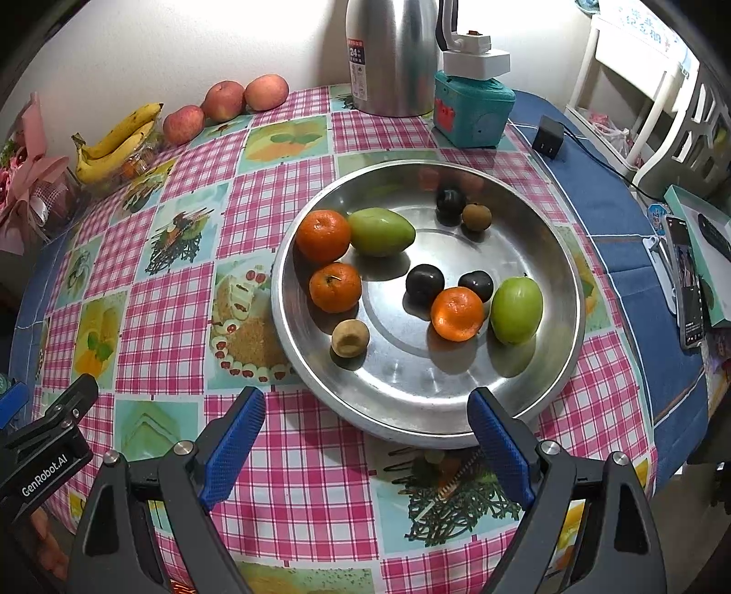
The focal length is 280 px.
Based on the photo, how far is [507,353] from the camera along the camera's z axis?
18.5 centimetres

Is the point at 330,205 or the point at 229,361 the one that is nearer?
the point at 229,361

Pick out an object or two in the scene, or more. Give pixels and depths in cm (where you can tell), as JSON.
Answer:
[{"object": "phone", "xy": [685, 283]}, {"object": "steel thermos jug", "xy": [393, 55]}, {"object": "round steel tray", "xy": [562, 347], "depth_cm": 16.1}, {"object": "teal box", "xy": [473, 112], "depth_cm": 22.7}]

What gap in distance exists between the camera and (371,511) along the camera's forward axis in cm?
14.5

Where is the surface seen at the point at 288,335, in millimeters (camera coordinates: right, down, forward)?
(-46, 13, 168)

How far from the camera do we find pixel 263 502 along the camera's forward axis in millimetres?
150

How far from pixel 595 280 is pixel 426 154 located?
22.6 centimetres

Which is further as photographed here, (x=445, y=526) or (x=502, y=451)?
(x=445, y=526)

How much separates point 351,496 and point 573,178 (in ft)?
1.40

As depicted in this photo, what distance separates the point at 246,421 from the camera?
0.294ft

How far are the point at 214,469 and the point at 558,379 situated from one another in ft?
0.61

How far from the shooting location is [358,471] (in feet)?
0.52

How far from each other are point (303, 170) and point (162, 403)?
272mm

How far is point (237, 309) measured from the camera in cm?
21.5

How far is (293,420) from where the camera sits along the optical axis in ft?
0.58

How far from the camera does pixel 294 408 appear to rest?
0.18 m

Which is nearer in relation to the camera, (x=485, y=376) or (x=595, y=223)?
(x=485, y=376)

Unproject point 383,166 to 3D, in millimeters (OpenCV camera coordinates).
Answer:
(17, -131, 224)
